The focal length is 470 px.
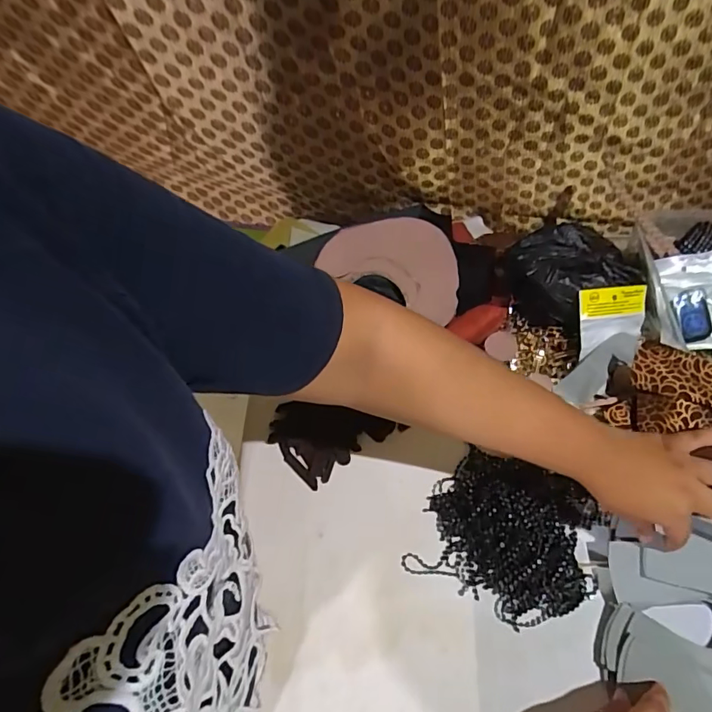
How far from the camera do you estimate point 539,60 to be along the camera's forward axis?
1.406ft

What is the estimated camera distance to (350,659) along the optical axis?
40.7cm

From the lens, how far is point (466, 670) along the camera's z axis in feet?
1.307

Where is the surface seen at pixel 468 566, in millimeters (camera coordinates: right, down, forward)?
(107, 194, 430)

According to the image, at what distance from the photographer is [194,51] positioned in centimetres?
48.1

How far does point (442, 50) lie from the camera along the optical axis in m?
0.438

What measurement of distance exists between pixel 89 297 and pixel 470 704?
42.1 centimetres

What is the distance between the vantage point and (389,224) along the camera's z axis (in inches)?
22.37

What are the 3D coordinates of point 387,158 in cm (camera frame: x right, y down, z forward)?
(4.2, -23.5, 55.3)

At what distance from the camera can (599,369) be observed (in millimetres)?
477

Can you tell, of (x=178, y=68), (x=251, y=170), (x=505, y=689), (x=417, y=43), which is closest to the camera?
(x=505, y=689)

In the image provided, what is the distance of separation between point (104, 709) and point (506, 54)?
0.532m

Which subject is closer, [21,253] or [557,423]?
[21,253]

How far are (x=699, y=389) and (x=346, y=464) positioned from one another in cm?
34.6

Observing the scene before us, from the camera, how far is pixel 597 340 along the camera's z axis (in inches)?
18.63

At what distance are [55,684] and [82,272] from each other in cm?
13.9

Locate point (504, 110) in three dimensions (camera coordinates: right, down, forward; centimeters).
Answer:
(16.1, -26.2, 48.1)

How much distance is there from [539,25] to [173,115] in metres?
0.399

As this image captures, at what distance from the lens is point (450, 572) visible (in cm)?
43.0

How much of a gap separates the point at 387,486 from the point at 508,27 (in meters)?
0.446

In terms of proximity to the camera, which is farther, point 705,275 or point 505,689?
point 705,275

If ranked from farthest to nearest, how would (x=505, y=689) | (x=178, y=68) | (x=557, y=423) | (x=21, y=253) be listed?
(x=178, y=68)
(x=505, y=689)
(x=557, y=423)
(x=21, y=253)

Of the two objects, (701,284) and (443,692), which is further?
(701,284)
